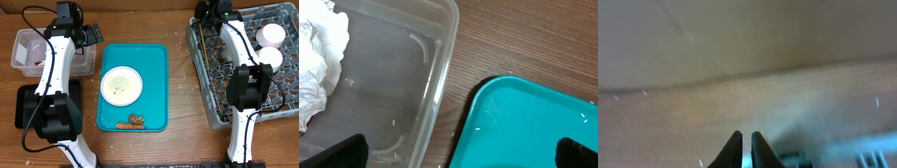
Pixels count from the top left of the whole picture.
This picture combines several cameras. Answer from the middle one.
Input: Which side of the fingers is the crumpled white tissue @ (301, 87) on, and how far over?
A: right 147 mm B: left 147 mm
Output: B
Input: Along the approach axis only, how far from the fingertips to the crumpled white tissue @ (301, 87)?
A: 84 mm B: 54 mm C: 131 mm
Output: A
